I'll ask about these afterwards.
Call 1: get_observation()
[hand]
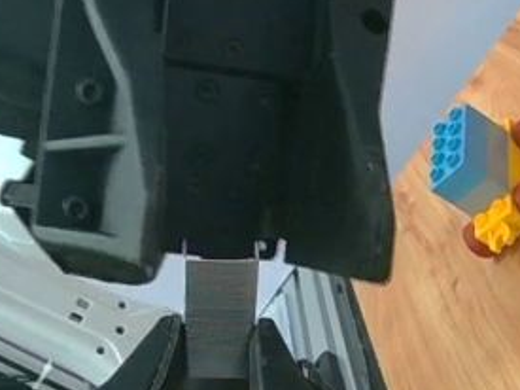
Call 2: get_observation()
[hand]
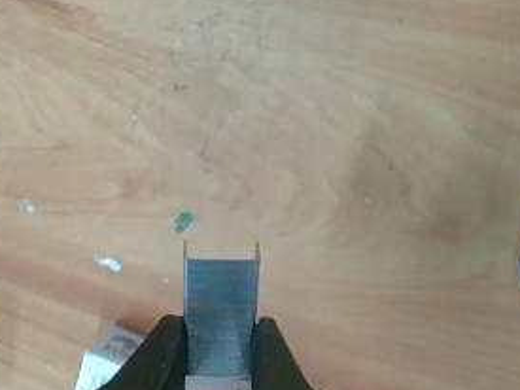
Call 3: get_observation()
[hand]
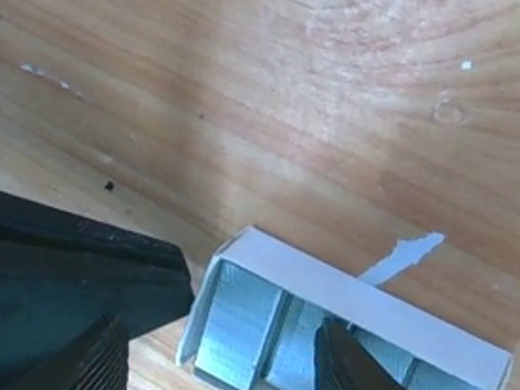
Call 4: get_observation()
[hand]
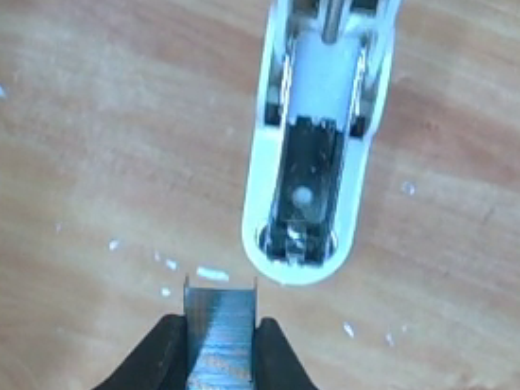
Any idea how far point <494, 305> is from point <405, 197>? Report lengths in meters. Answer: It comes to 0.037 m.
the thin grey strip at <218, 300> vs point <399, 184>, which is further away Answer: Point <399, 184> is farther.
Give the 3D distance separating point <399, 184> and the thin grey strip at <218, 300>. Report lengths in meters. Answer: My estimate is 0.074 m.
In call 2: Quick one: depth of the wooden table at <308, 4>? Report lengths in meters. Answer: Looks like 0.175 m.
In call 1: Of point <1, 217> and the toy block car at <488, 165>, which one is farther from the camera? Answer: That would be the toy block car at <488, 165>.
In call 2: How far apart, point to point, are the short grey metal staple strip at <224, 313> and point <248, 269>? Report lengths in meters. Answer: Somewhere around 0.009 m.
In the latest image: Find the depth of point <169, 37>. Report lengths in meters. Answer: Point <169, 37> sits about 0.197 m away.
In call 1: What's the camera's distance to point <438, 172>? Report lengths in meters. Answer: Point <438, 172> sits about 0.525 m away.
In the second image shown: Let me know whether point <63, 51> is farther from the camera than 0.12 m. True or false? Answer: true
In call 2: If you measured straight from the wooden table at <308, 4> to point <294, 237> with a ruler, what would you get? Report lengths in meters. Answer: 0.053 m or so.
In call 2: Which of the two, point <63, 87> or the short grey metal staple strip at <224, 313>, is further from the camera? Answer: Point <63, 87> is farther.
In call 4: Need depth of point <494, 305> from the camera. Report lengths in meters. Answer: Estimated at 0.208 m.
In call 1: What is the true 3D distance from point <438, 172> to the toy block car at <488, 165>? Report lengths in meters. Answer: Just about 0.033 m.
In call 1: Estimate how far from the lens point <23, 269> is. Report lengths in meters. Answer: Looks like 0.527 m.
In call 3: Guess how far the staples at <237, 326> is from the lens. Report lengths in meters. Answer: The camera is 0.154 m from the staples at <237, 326>.
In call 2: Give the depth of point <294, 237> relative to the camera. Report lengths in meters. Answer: The camera is 0.192 m from point <294, 237>.
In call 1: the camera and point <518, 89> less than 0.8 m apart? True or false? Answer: true
